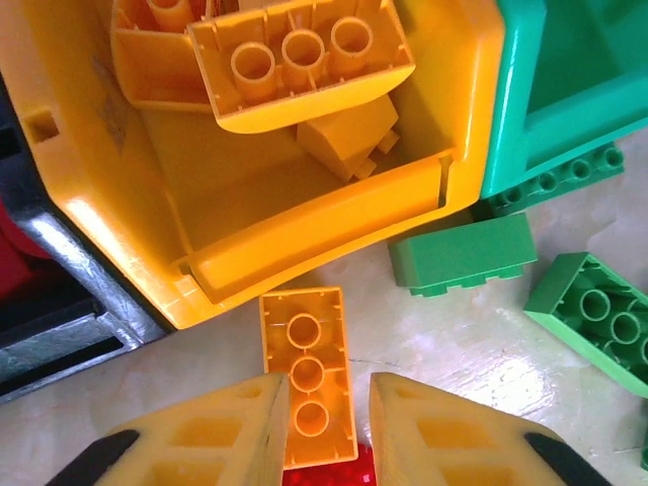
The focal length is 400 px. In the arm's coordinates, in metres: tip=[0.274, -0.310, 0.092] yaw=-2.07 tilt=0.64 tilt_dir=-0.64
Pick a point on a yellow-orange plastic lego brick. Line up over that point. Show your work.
Yellow-orange plastic lego brick: pixel (302, 321)
Spot straight below the gripper: (314, 340)
Gap right in the picture ~ -0.004 m
Gap up in the picture ~ 0.007 m
Picture right, in the arm's axes = (cos(yaw), sin(yaw)) = (cos(-2.07), sin(-2.07)) = (-0.479, -0.878)
Picture up, in the arm's axes = (-sin(yaw), cos(yaw)) = (0.878, -0.479)
Move = gap right * picture right + gap up * picture up = -0.004 * (-0.479, -0.878) + 0.007 * (0.878, -0.479) = (0.008, 0.000) m
Target = tip + move = (0.274, -0.310) + (0.008, 0.000) = (0.282, -0.310) m
Distance to move = sqrt(0.008**2 + 0.000**2) = 0.008 m
Already lined up (within 0.02 m)? 0.008 < 0.02, so yes
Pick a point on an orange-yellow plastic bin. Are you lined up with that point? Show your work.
Orange-yellow plastic bin: pixel (210, 215)
Spot straight below the gripper: (314, 340)
Gap right in the picture ~ -0.043 m
Gap up in the picture ~ 0.049 m
Picture right, in the arm's axes = (cos(yaw), sin(yaw)) = (cos(-2.07), sin(-2.07)) = (-0.479, -0.878)
Picture up, in the arm's axes = (-sin(yaw), cos(yaw)) = (0.878, -0.479)
Move = gap right * picture right + gap up * picture up = -0.043 * (-0.479, -0.878) + 0.049 * (0.878, -0.479) = (0.064, 0.014) m
Target = tip + move = (0.274, -0.310) + (0.064, 0.014) = (0.338, -0.296) m
Distance to move = sqrt(0.064**2 + 0.014**2) = 0.066 m
Lined up (within 0.02 m)? 0.066 >= 0.02, so no
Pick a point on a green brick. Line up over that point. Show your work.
Green brick: pixel (473, 253)
Spot straight below the gripper: (314, 340)
Gap right in the picture ~ 0.060 m
Gap up in the picture ~ 0.033 m
Picture right, in the arm's axes = (cos(yaw), sin(yaw)) = (cos(-2.07), sin(-2.07)) = (-0.479, -0.878)
Picture up, in the arm's axes = (-sin(yaw), cos(yaw)) = (0.878, -0.479)
Move = gap right * picture right + gap up * picture up = 0.060 * (-0.479, -0.878) + 0.033 * (0.878, -0.479) = (0.000, -0.068) m
Target = tip + move = (0.274, -0.310) + (0.000, -0.068) = (0.274, -0.378) m
Distance to move = sqrt(0.000**2 + (-0.068)**2) = 0.068 m
Already lined up (within 0.02 m)? 0.068 >= 0.02, so no
